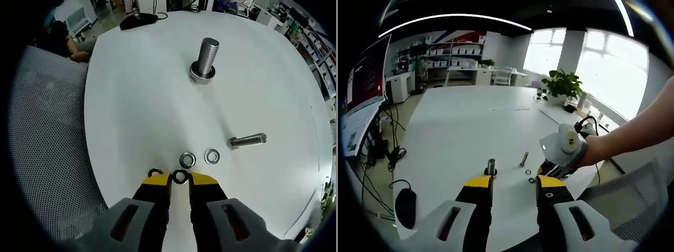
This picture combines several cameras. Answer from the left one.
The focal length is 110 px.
So how far away from us is the loose bolt located at (247,141) in this picture? (in centimeters) Answer: 9.5 centimeters
Camera-to-white bench located at (131,105) range? (in centimeters) Answer: 14.9 centimeters
Distance from the loose bolt located at (247,141) to the threaded stud located at (206,59)? (in centimeters) Answer: 10.3 centimeters
How far into the scene is the dark washer located at (180,176), counting from the camera? (in centimeters) Answer: 12.5 centimeters
Is the camera closer to the surface at (92,97) than to the surface at (225,182)? Answer: no
